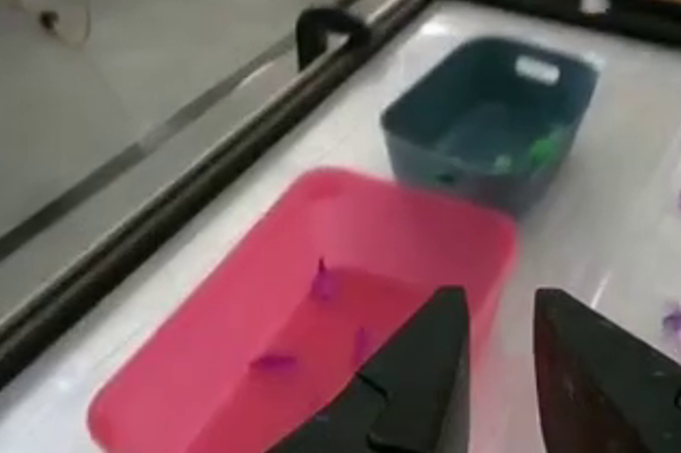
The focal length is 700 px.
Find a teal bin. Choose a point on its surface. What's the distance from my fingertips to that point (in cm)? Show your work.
Where the fingertips would meet: pixel (504, 318), depth ≈ 11.0 cm
Teal bin: pixel (490, 119), depth ≈ 53.0 cm
Ahead = object depth - fingertip depth = 53.0 - 11.0 = 42.0 cm
Right of the fingertips ≈ 2.8 cm
Down from the fingertips ≈ -7.7 cm
Distance = √(ahead² + right² + down²) = √(42.0² + 2.8² + (-7.7)²) = 42.8 cm
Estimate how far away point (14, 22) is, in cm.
244.5
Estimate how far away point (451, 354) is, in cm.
8.0
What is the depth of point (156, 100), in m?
2.091
